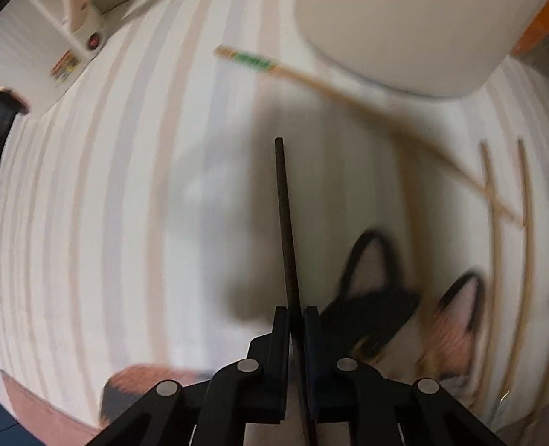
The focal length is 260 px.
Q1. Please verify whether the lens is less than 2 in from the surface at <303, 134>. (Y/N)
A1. N

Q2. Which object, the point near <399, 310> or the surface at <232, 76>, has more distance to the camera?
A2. surface at <232, 76>

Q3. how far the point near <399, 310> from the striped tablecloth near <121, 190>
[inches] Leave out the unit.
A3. 7.1

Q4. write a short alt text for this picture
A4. a black gripper reaches over a striped surface with a thin dark stick and several lighter sticks on it.

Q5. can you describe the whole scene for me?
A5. a black gripper comes in from the bottom over a pale striped surface, with a thin dark stick in line with its fingers. several light wood-coloured sticks lie around to the right, and part of a pale rounded object shows at the top. there are also black shapes like cat ears towards the lower right.

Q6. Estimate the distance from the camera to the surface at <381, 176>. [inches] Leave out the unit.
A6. 5.1

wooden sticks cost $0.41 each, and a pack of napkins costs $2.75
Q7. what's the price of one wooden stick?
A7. one wooden stick costs $0.41.

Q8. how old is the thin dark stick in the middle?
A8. i can't tell its age from a photo.

